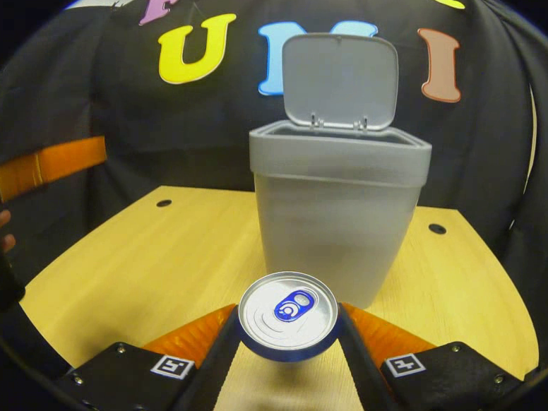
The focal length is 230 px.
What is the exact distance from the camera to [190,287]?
1.192ft

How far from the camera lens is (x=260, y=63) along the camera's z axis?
0.535 meters

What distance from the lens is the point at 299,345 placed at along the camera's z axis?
106 millimetres

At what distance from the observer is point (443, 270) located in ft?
1.173

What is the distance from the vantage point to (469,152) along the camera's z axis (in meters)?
0.499

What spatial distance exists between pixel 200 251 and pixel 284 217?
0.280 m

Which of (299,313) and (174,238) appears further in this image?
(174,238)

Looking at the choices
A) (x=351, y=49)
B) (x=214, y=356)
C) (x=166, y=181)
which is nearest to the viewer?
(x=214, y=356)

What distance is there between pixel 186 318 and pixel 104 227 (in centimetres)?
47.5

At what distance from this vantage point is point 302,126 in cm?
37.8

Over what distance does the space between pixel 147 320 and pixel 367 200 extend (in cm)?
38.7

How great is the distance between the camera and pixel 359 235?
0.241 meters

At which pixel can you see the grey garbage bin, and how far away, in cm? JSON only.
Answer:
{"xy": [338, 222], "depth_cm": 23.9}

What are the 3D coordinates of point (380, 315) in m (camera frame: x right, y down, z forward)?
(0.170, 0.202, 0.293)

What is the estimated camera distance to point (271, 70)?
21.20 inches

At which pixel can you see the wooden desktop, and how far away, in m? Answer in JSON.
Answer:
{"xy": [144, 269], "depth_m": 0.397}

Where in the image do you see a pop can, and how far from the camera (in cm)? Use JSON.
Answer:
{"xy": [288, 317], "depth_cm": 12.2}

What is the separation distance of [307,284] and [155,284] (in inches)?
13.91

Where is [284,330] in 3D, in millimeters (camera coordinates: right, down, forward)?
(5, 85, 115)
